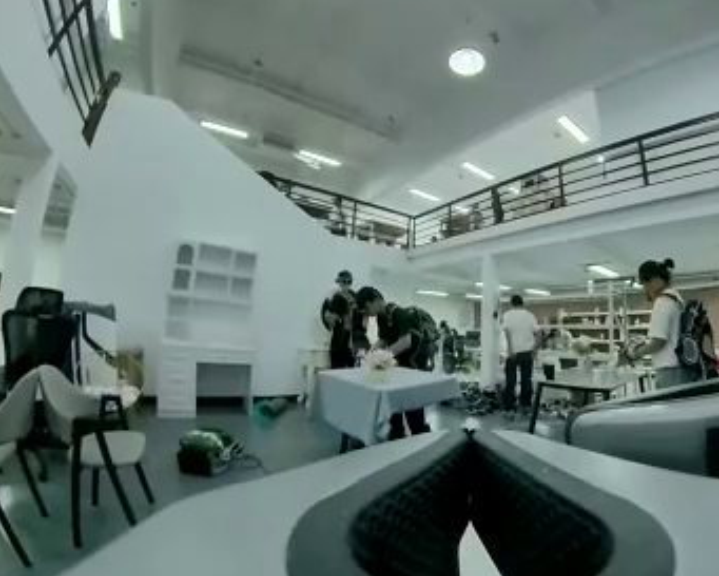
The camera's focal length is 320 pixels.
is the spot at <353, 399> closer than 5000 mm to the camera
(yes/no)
Yes.
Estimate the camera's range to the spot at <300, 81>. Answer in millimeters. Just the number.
6372
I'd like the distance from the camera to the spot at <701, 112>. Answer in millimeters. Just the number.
2251
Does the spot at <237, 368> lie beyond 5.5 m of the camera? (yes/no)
No.
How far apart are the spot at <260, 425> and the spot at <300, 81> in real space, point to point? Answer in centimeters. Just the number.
651.3
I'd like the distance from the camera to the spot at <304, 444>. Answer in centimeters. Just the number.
299.7
